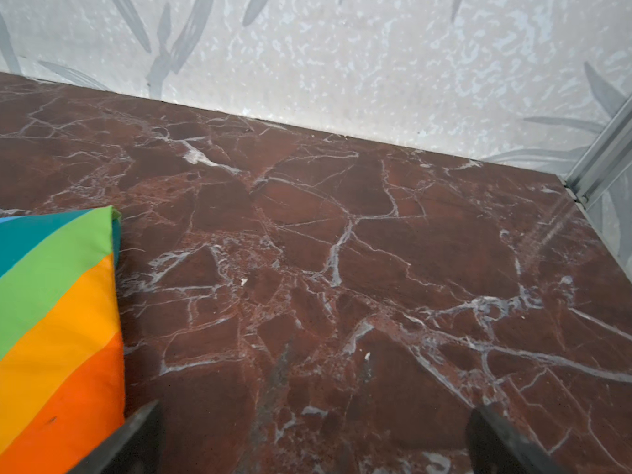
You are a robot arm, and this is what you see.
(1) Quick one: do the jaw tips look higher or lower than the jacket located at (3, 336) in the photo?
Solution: lower
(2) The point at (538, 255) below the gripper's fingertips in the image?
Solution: no
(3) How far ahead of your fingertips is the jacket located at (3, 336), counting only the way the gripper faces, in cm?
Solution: approximately 5 cm
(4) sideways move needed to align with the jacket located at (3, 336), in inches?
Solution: left: 6 in
